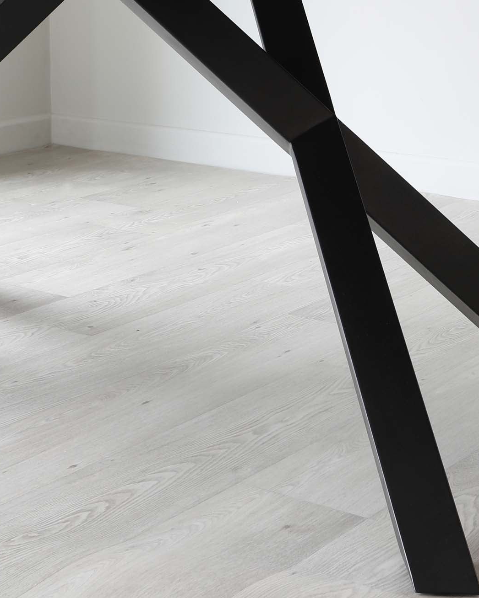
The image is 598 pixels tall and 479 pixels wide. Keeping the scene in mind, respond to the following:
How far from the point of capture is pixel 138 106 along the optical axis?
338cm

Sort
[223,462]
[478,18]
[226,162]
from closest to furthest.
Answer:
[223,462]
[478,18]
[226,162]

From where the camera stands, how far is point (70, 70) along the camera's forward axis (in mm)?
3506

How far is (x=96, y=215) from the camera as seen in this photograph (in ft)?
8.61

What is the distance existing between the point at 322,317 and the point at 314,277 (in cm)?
22

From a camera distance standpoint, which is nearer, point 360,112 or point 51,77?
point 360,112

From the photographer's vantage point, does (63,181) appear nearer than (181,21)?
No

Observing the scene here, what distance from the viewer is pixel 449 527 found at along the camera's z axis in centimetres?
113

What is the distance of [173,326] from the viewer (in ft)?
6.17

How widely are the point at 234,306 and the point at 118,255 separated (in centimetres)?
41

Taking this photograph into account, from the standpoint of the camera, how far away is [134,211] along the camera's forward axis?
8.75 ft

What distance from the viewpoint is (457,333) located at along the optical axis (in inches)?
72.6

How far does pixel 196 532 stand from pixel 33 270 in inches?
42.6

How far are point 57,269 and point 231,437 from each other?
2.78ft

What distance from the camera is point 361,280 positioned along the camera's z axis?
1182mm

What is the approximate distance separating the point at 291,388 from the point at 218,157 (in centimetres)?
166

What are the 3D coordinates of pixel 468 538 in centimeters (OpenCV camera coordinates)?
(25, 26, 122)

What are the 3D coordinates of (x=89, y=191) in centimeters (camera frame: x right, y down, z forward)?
(-38, -27, 289)

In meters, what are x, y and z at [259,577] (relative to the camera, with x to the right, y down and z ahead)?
(0.02, 0.27, 1.14)

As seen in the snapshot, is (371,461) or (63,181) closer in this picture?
(371,461)

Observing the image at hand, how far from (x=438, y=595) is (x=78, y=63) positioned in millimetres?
2669

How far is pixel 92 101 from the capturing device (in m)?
3.47

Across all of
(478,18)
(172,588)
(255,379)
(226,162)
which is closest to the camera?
(172,588)
